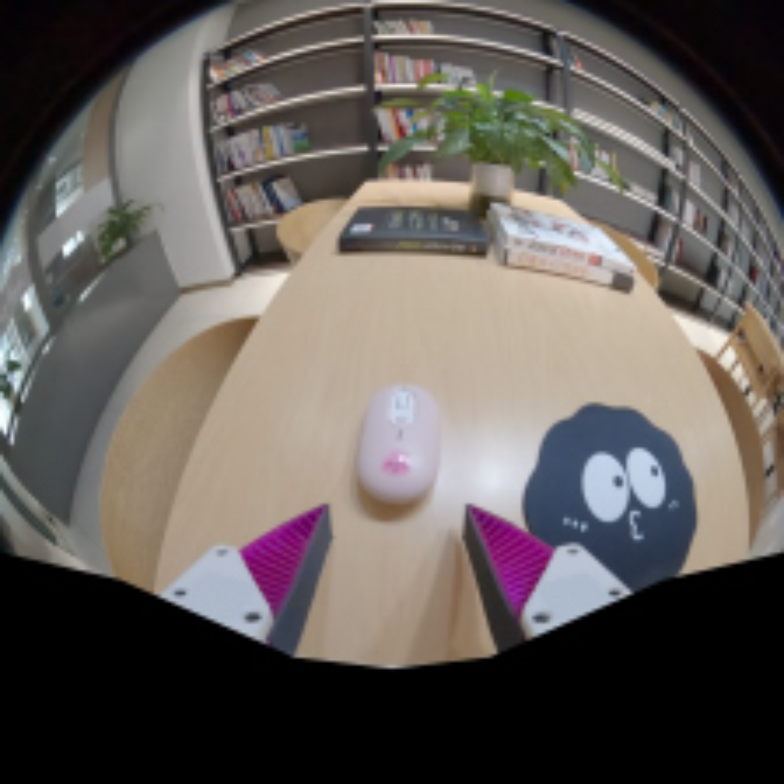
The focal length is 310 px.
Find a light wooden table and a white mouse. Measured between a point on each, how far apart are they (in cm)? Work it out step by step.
Light wooden table: at (316, 369), depth ~ 30.7 cm
White mouse: at (397, 442), depth ~ 21.1 cm
Offset in the image plane ~ 10.0 cm
Depth offset = 30.7 - 21.1 = 9.6 cm
Distance = sqrt(offset in the image plane**2 + depth offset**2) = sqrt(10.0**2 + 9.6**2) = 13.9 cm
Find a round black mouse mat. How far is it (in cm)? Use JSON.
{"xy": [631, 488], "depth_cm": 20.0}
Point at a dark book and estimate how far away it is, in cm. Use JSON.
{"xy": [414, 232], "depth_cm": 45.7}
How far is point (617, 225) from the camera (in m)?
1.634
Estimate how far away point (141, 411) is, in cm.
31.8
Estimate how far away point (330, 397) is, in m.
0.283
